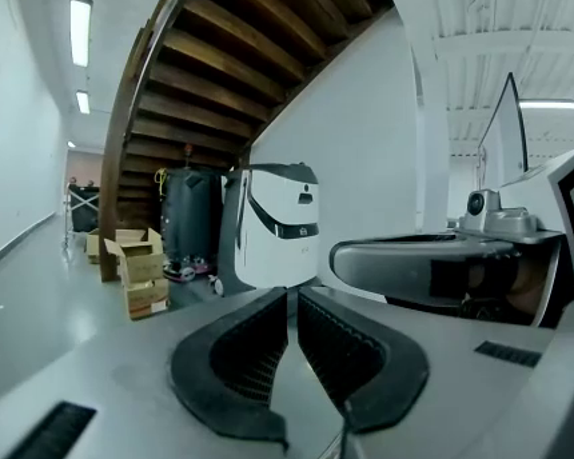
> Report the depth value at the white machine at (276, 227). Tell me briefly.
Looks like 1.29 m.
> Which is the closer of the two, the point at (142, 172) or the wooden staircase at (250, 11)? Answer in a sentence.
Pretty sure it's the wooden staircase at (250, 11).
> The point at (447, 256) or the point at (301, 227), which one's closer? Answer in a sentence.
I'd say the point at (447, 256).
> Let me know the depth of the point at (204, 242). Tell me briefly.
1.91 m.
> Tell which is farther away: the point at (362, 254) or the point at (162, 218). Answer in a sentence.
My answer is the point at (162, 218).
